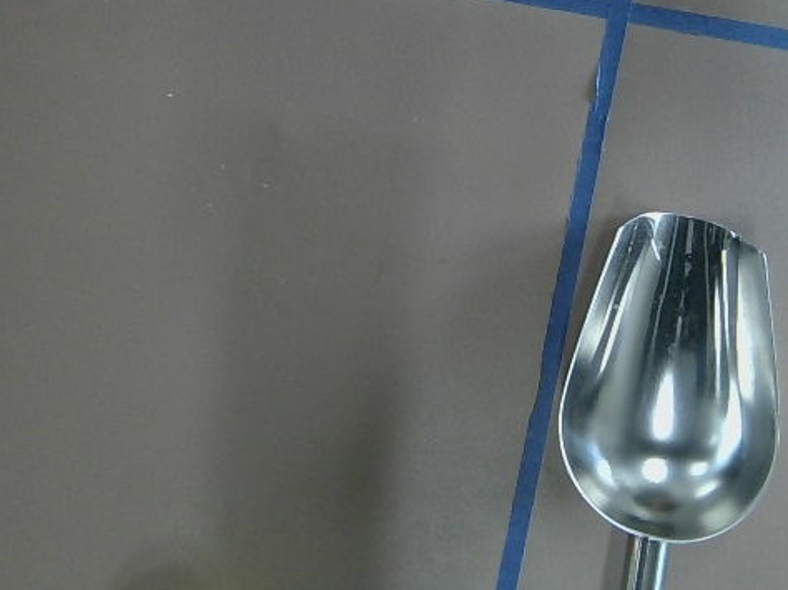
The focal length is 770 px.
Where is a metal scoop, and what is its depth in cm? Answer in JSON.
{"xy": [667, 421], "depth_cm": 36.1}
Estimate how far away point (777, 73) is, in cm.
37.9
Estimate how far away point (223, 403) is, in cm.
39.2
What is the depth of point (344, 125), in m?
0.387
